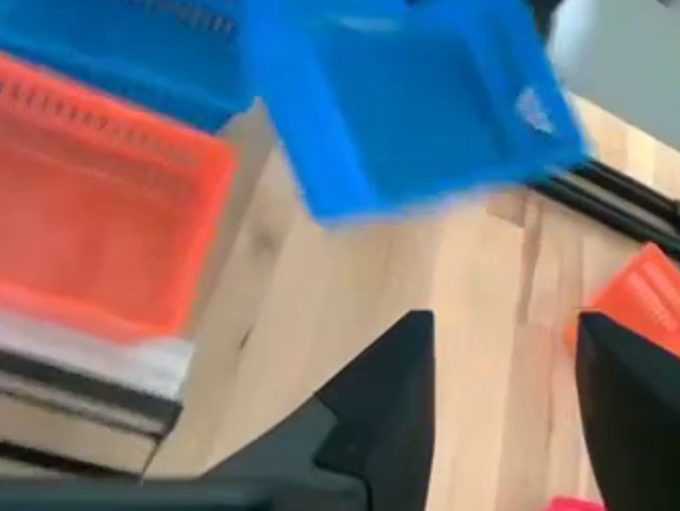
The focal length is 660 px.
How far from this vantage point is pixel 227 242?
1.826 feet

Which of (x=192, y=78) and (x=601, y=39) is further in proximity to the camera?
(x=601, y=39)

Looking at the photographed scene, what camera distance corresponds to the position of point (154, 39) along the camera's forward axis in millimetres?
418

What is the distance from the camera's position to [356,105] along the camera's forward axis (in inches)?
11.81

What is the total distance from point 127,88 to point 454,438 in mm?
374

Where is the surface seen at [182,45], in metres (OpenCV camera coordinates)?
(-0.097, -0.132, 0.424)

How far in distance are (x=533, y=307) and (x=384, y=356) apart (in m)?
0.587

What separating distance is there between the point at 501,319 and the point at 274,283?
0.729 feet

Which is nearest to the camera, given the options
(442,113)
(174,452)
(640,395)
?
(640,395)

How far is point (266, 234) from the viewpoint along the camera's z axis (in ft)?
1.876

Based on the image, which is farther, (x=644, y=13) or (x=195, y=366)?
(x=644, y=13)

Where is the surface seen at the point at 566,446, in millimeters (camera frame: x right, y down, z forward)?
(210, 176, 586)

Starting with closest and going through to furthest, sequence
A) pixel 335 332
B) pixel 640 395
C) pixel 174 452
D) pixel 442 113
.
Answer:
pixel 640 395
pixel 442 113
pixel 174 452
pixel 335 332

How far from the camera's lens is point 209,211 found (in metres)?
0.346

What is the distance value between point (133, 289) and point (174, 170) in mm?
66

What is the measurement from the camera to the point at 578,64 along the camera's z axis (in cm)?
213.6

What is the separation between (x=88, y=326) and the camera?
1.022 feet

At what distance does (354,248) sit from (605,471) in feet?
1.687

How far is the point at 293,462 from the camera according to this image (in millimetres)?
63

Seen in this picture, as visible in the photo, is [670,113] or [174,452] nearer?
[174,452]

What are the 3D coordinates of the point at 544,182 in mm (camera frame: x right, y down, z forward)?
(229, -81, 707)

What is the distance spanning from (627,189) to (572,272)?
152mm

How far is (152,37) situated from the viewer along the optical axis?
0.418m
